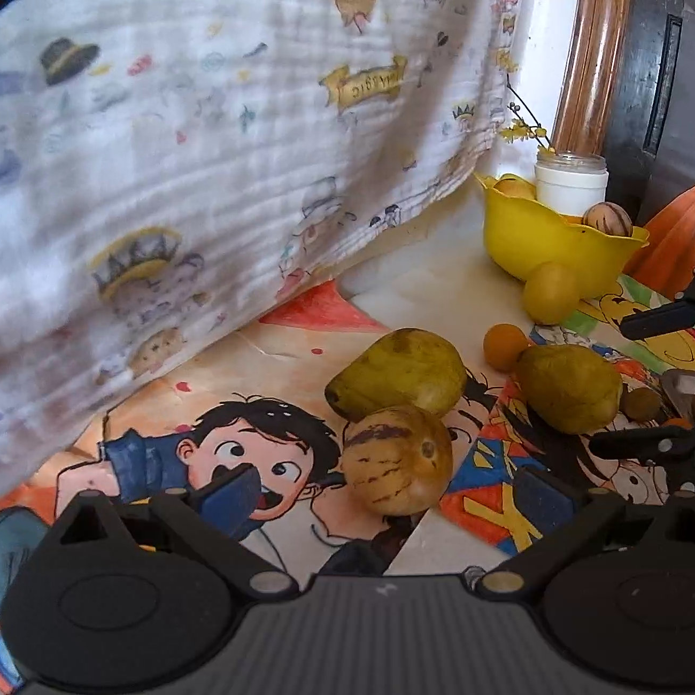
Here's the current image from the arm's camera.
Would a left-to-right scan of this photo reach the yellow fruit near (x=550, y=293) before the striped brown-yellow melon fruit near (x=396, y=457)?
No.
The yellow fruit near (x=550, y=293) lands on which side, left or right, if the image is flipped top-to-bottom?
Right.
